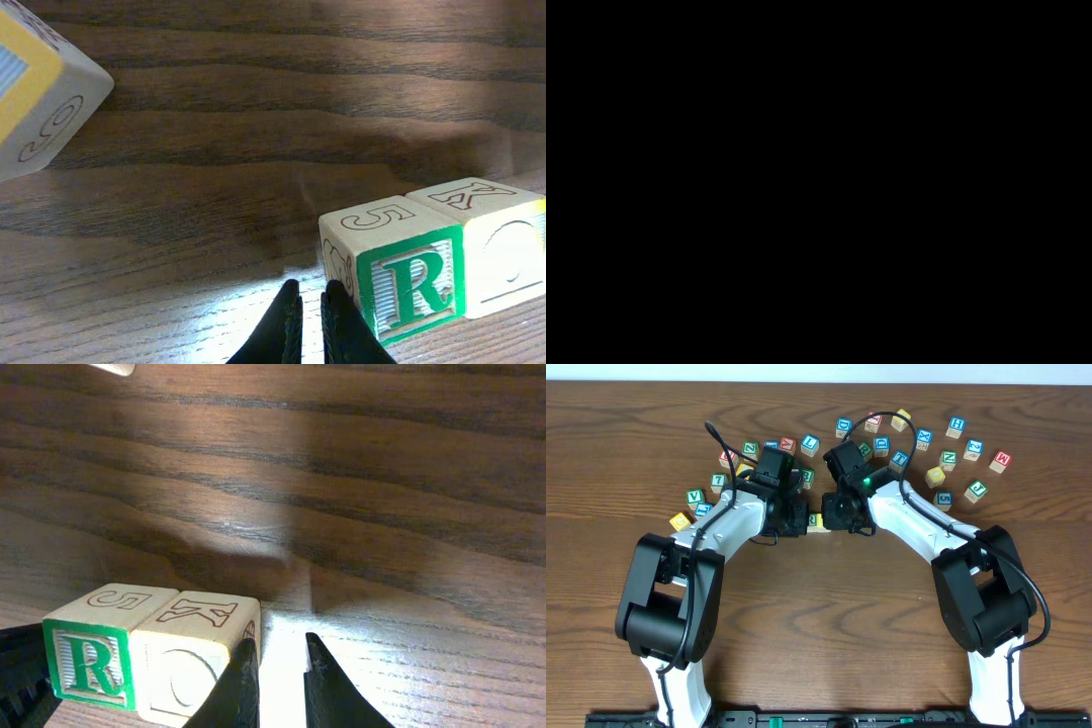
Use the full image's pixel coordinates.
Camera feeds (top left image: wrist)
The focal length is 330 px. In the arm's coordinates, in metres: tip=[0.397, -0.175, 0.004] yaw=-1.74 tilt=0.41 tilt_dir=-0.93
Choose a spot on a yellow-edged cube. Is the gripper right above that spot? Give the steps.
Yellow-edged cube: at (25, 91)
Spot straight below the gripper: (296, 282)
Error right in the picture ≈ -0.054 m
Error up in the picture ≈ 0.054 m
Picture right, in the arm's axes = (cos(yaw), sin(yaw)) = (cos(-1.74), sin(-1.74)) = (-0.168, -0.986)
Picture up, in the arm's axes = (-sin(yaw), cos(yaw)) = (0.986, -0.168)
Move = error right × picture right + error up × picture up = -0.054 × (-0.168, -0.986) + 0.054 × (0.986, -0.168) = (0.062, 0.044) m
Goal = tip + move = (0.397, -0.175) + (0.062, 0.044) = (0.459, -0.131) m
Length of the move = √(0.062² + 0.044²) = 0.076 m
Lined up (within 0.02 m)? 0.076 ≥ 0.02, so no
